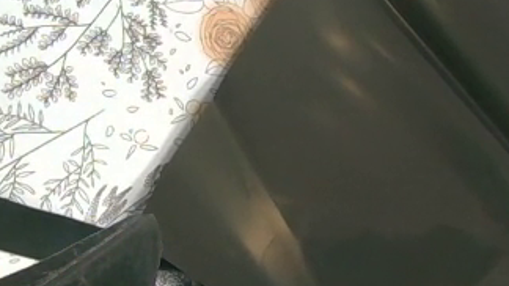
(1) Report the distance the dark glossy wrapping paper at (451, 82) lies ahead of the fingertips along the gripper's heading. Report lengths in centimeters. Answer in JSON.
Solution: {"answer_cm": 29}
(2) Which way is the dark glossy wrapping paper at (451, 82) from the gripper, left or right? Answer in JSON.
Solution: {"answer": "right"}
